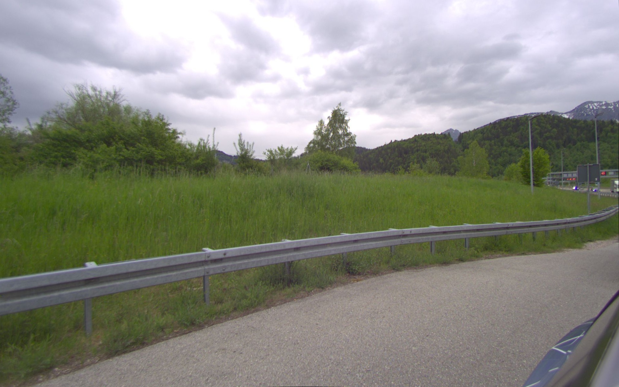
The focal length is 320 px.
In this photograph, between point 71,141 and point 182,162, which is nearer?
point 71,141

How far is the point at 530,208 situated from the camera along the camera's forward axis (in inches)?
603

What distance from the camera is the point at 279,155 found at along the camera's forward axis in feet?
60.4

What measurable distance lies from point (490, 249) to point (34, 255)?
948cm

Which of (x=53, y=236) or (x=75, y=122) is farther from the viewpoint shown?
(x=75, y=122)

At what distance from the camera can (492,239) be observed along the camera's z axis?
28.4 feet

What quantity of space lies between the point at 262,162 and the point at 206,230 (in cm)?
1069

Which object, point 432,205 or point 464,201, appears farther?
point 464,201

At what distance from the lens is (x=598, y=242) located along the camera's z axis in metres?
10.3

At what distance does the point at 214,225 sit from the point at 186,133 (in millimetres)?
11416

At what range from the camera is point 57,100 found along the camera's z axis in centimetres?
1199

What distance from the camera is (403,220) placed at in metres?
9.74

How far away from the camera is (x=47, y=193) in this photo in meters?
6.42

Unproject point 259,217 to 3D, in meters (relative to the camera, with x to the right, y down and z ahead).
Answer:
(-1.13, 0.64, 7.80)

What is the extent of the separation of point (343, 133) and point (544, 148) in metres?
30.1

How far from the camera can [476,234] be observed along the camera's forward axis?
25.2 feet

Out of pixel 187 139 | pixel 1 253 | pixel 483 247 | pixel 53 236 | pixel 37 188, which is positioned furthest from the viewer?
pixel 187 139

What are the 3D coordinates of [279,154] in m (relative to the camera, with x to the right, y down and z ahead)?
(-1.52, -1.95, 18.36)

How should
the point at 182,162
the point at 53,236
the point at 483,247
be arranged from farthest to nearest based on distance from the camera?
the point at 182,162, the point at 483,247, the point at 53,236

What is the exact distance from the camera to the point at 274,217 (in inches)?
329

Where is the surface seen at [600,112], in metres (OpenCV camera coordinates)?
(35.68, -8.99, 38.69)

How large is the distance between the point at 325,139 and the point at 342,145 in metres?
2.85

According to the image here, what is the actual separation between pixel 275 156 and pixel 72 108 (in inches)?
373
